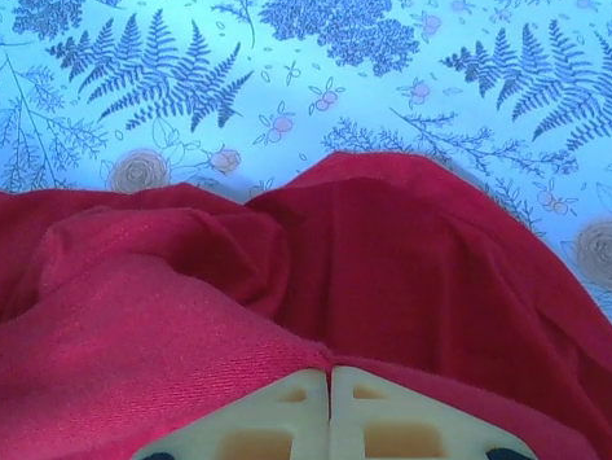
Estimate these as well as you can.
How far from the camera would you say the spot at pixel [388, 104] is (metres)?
0.330 m.
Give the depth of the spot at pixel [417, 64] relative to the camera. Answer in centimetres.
33.9 cm.
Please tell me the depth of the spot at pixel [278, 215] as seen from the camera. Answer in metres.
0.298 m.
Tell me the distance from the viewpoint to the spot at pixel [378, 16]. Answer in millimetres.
356 mm.
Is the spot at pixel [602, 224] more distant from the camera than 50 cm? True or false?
False.
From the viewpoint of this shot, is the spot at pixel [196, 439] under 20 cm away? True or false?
True.
